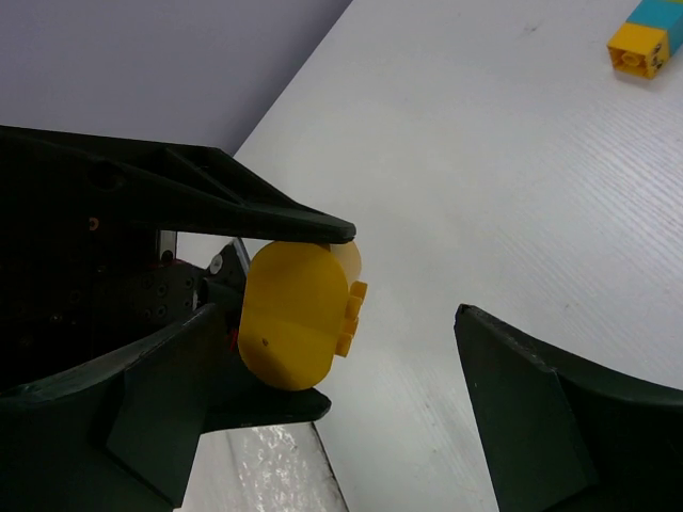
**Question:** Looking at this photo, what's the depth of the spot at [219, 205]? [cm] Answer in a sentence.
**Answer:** The spot at [219, 205] appears at a camera distance of 13.3 cm.

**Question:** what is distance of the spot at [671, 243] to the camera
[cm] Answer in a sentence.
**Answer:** Along the camera's viewing axis, the spot at [671, 243] is 27.7 cm out.

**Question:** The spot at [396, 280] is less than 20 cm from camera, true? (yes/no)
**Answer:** No

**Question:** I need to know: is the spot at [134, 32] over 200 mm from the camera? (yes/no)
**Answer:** Yes

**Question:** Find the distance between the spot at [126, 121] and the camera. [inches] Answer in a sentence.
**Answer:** The z-distance from the camera to the spot at [126, 121] is 24.9 in.

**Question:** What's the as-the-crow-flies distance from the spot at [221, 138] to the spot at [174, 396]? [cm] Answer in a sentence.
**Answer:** The actual distance between the spot at [221, 138] and the spot at [174, 396] is close to 67.0 cm.

